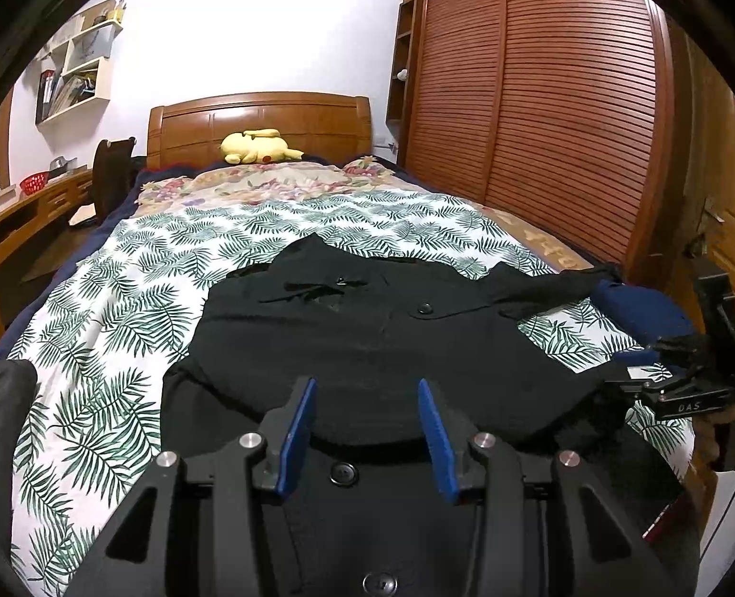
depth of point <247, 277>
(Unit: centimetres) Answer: Close to 44.1 centimetres.
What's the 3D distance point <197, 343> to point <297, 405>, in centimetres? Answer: Looks like 26.2 centimetres.
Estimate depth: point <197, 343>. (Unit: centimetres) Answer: 29.3 centimetres, roughly.
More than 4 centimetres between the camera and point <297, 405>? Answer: Yep.
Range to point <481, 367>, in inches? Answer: Point <481, 367> sits about 13.1 inches away.
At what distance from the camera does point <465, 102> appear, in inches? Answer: About 42.5 inches.
